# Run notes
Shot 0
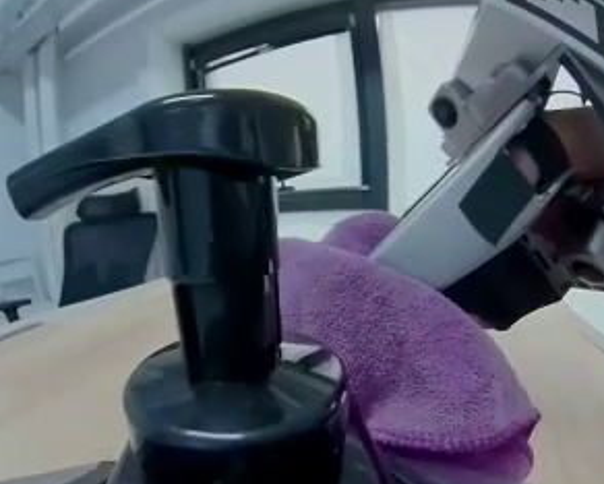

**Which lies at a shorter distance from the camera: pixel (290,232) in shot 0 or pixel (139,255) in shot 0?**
Pixel (139,255) in shot 0

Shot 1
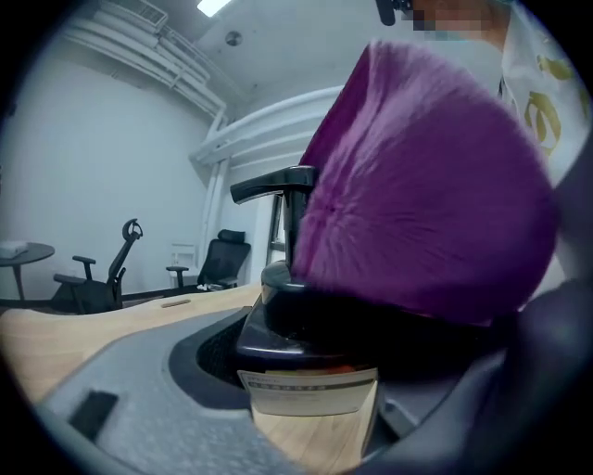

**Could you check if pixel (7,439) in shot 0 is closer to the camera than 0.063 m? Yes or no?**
No

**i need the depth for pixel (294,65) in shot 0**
Roughly 1.46 m

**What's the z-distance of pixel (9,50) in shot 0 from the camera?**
Roughly 1.23 m

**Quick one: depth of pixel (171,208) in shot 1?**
Roughly 1.44 m

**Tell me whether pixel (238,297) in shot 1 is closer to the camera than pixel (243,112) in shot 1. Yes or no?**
Yes

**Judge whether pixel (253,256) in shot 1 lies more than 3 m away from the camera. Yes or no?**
No

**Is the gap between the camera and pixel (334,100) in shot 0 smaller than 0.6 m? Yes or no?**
No

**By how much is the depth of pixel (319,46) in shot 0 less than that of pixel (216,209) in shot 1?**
0.21 m

